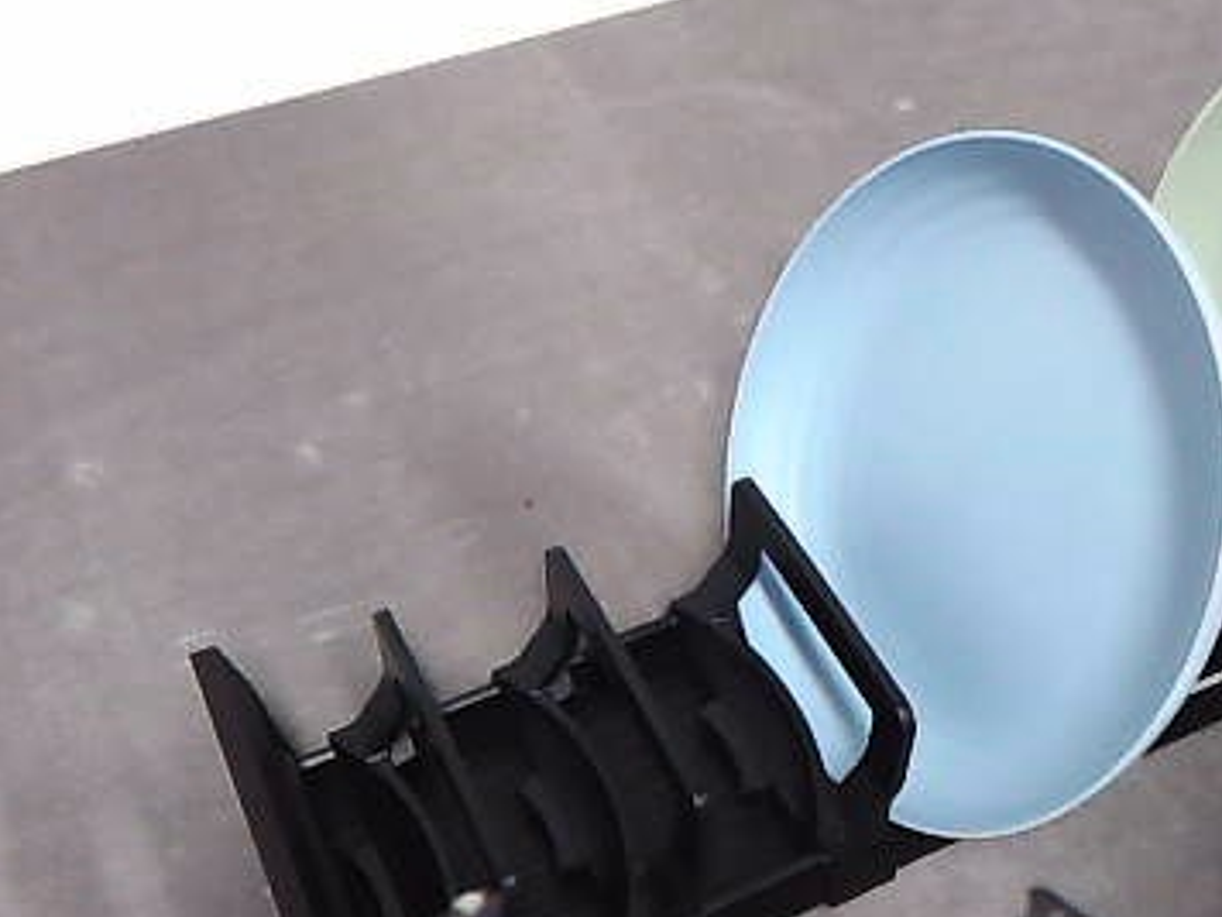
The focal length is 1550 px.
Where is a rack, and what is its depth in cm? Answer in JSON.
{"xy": [633, 781], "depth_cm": 48.6}
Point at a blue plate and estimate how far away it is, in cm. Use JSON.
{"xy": [990, 420], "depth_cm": 46.8}
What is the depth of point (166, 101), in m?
0.723
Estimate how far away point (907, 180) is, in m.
0.465
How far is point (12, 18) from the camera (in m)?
0.666
